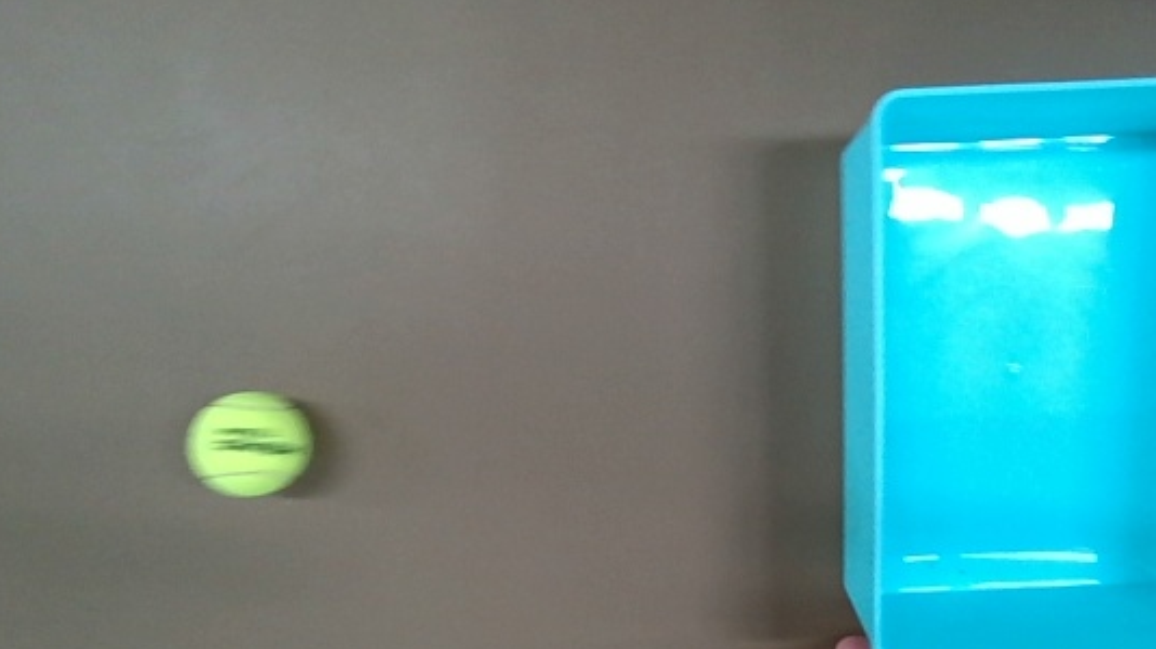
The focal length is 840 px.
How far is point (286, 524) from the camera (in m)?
0.560
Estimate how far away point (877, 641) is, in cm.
46.8
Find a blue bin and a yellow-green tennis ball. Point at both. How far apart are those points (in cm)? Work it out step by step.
Blue bin: at (1072, 252), depth ≈ 53.5 cm
Yellow-green tennis ball: at (250, 440), depth ≈ 51.7 cm
Offset in the image plane ≈ 53.4 cm
Depth offset = 53.5 − 51.7 = 1.8 cm
Total distance = √(offset in the image plane² + depth offset²) = √(53.4² + 1.8²) = 53.4 cm
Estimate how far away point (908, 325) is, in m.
0.542
